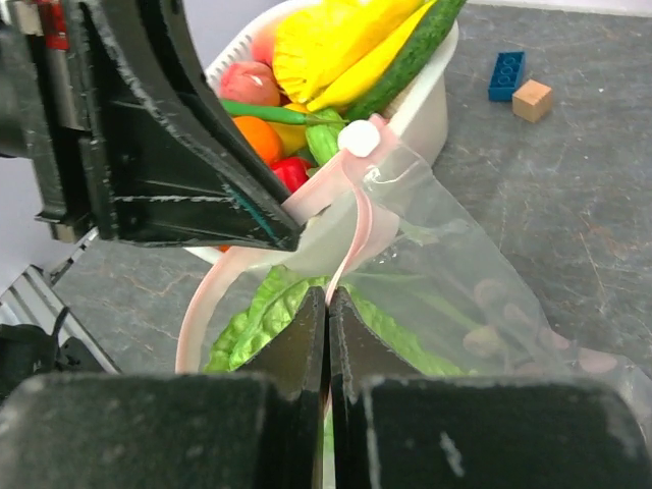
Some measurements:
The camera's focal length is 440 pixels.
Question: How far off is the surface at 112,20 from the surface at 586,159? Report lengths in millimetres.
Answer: Roughly 461 mm

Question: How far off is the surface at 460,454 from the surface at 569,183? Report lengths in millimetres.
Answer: Roughly 488 mm

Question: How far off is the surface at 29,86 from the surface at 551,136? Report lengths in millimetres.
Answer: Roughly 488 mm

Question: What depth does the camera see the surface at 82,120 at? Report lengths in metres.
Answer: Roughly 0.163 m

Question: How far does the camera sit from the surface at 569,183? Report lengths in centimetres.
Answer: Roughly 44.6 cm

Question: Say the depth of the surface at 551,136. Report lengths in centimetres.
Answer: Roughly 48.2 cm

